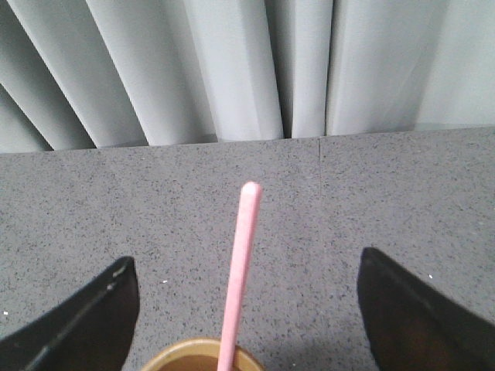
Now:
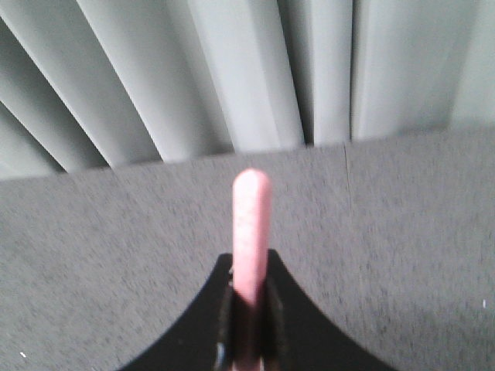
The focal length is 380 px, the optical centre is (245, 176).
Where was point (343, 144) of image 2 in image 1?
[318, 138]
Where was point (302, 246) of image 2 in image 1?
[275, 224]
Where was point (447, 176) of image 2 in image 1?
[407, 170]
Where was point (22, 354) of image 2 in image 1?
[4, 312]
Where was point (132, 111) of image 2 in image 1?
[123, 96]
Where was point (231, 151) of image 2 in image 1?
[214, 139]
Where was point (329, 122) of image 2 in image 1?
[306, 117]
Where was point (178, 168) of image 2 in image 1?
[163, 152]
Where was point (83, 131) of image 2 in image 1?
[73, 113]
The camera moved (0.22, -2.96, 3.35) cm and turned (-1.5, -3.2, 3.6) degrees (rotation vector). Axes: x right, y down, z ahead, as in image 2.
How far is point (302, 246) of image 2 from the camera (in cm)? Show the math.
Same point in image 1: (275, 224)
Lens distortion: small
With the camera's turn undone = (275, 224) rotated by (1.5, 3.2, -3.6) degrees = (299, 212)
Disparity in y = 212 - 246 = -34 px
Pixels from centre = 212 - 176 = 36 px
Depth = (focal length * move down - pixels from centre * move ahead) / disparity = (380 * (-2.96) - 36 * 3.35) / (-34) = (-1124.8 - 120.6) / (-34) = -1245.4 / (-34) = 36.6 cm
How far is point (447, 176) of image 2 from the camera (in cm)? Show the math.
Same point in image 1: (407, 170)
Lens distortion: small
With the camera's turn undone = (407, 170) rotated by (1.5, 3.2, -3.6) degrees = (432, 149)
Disparity in y = 149 - 176 = -27 px
Pixels from centre = 149 - 176 = -27 px
Depth = (focal length * move down - pixels from centre * move ahead) / disparity = (380 * (-2.96) - (-27) * 3.35) / (-27) = (-1124.8 - (-90.45)) / (-27) = -1034.35 / (-27) = 38.3 cm
